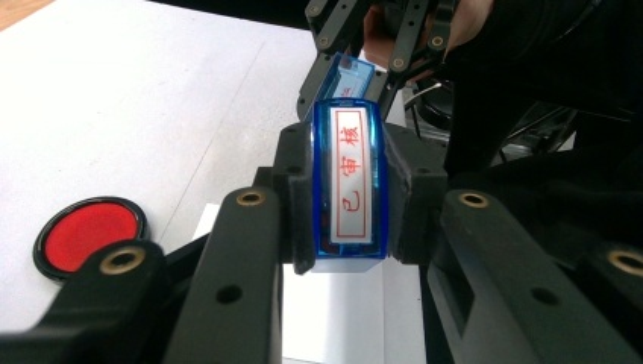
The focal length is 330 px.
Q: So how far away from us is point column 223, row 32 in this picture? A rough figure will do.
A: roughly 467 mm
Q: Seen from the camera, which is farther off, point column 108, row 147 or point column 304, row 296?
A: point column 108, row 147
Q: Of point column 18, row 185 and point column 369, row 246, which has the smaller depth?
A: point column 369, row 246
